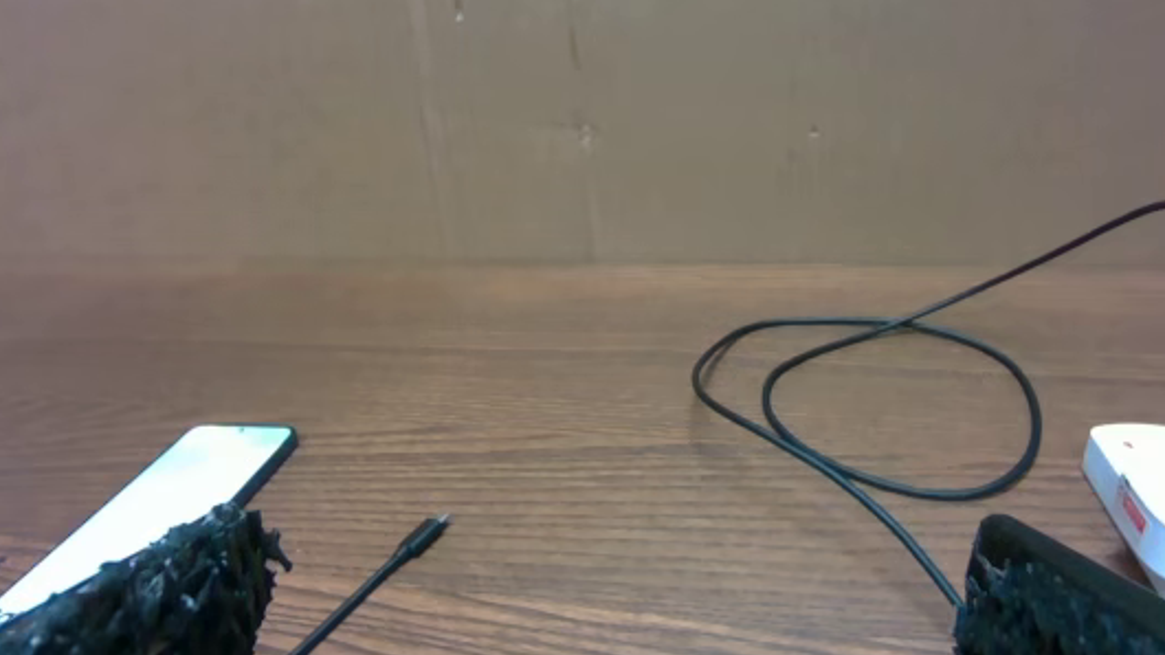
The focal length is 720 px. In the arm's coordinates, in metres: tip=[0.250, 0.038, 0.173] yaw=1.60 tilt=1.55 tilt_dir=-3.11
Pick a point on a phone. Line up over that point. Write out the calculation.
Phone: pixel (214, 469)
Going straight down, the gripper lands: below the image
Gap right in the image: about -0.252 m
Gap up in the image: about 0.250 m
Image right, in the arm's axes = (cos(yaw), sin(yaw)) = (cos(1.60), sin(1.60)) = (-0.029, 1.000)
Image up, in the arm's axes = (-sin(yaw), cos(yaw)) = (-1.000, -0.029)
Move = gap right * image right + gap up * image up = -0.252 * (-0.029, 1.000) + 0.250 * (-1.000, -0.029) = (-0.243, -0.259) m
Goal = tip + move = (0.250, 0.038) + (-0.243, -0.259) = (0.007, -0.221) m
Distance to move = sqrt((-0.243)^2 + (-0.259)^2) = 0.355 m
Lined up before moving (within 0.02 m)? 0.355 >= 0.02, so no
